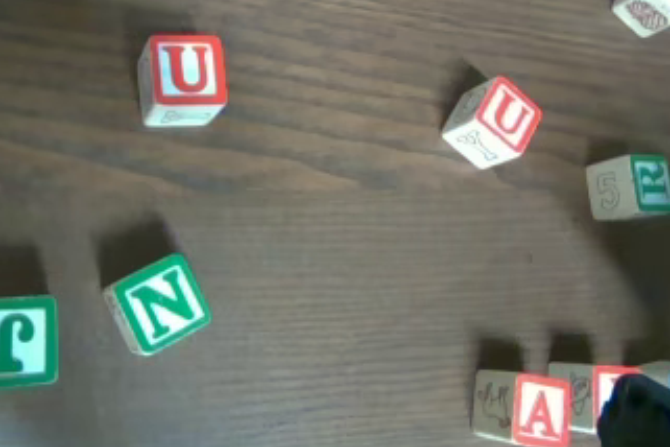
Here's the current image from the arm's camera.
If the red-edged block located at (543, 393) were nudged slightly to the right from the camera's view, would the red-edged block located at (543, 393) and the green block located at (159, 301) end up further apart or closer together?
Answer: further apart
Of the green block located at (159, 301) or the red-edged block located at (543, 393), which would a left-moving sweep hit last?
Answer: the green block
If fog creeps into the image from the top edge, which of the red-edged block located at (543, 393) or the green block located at (159, 301) is swallowed first?
Answer: the green block
Which has less clearance from the photo's bottom edge, the green block located at (159, 301) or the red-edged block located at (543, 393)?
Answer: the red-edged block
